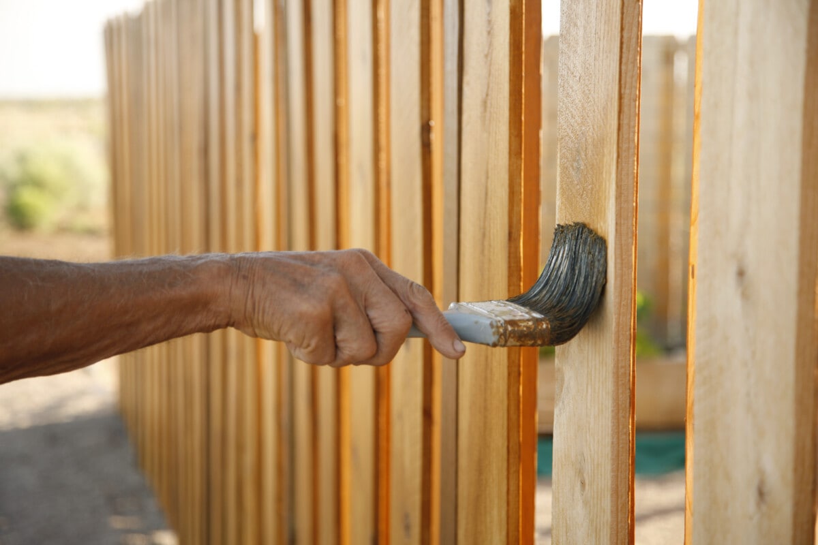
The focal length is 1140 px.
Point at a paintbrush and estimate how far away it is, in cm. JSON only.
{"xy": [542, 298], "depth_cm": 92.6}
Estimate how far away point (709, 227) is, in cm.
85.0
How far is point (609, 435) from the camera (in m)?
0.91
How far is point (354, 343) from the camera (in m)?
0.98
